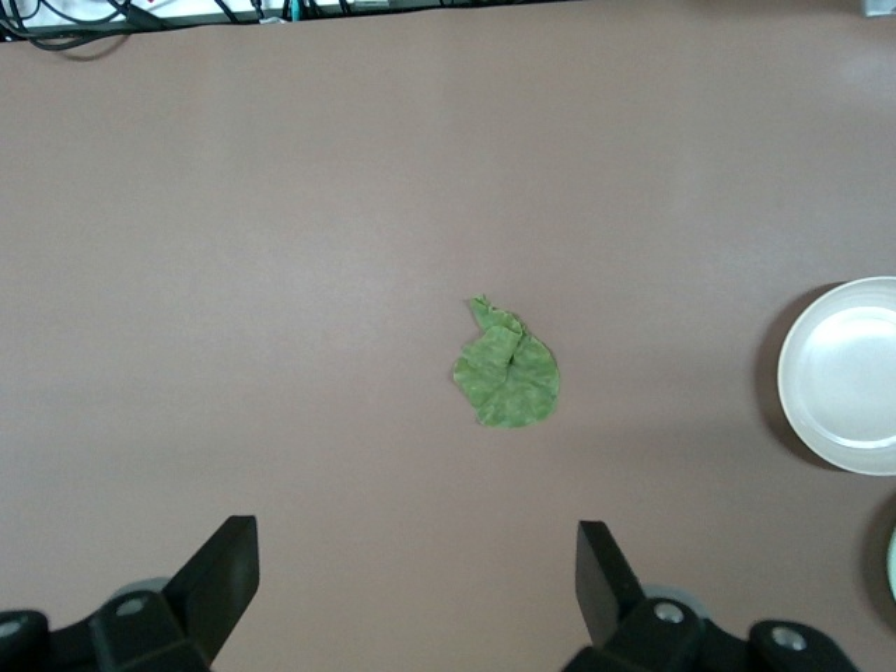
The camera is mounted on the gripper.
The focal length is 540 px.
[INFO] range the lettuce seen at (507, 377) to the beige plate seen at (847, 377): 34.7 centimetres
[INFO] width (the lettuce seen at (507, 377)): 10.9 centimetres
